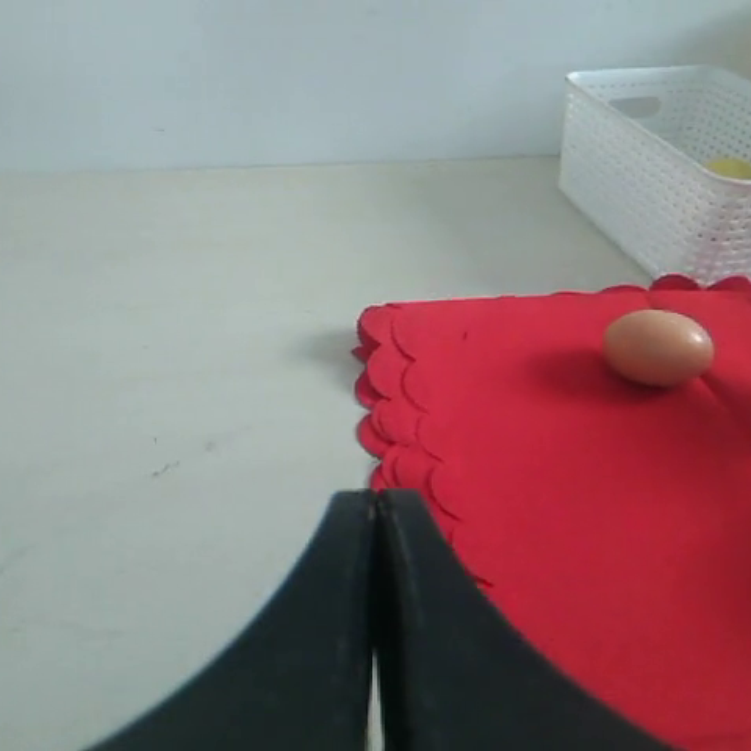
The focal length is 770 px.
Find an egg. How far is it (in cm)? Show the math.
Pixel: (656, 348)
Endpoints: (657, 310), (657, 385)
Apparent span = 385 - 310 = 75 px
Actual span ≈ 4.1 cm
Depth = focal length × actual span / apparent span = 770 × 4.1 / 75 = 42.1 cm
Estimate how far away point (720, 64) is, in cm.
68.6
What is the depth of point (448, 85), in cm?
65.0
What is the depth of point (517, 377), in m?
0.42
